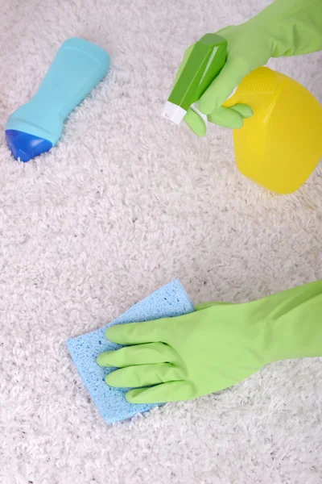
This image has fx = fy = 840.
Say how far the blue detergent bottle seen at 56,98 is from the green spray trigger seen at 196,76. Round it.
~0.28 metres
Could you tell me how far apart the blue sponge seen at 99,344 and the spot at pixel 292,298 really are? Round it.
~0.22 metres
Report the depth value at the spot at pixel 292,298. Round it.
~0.87 metres
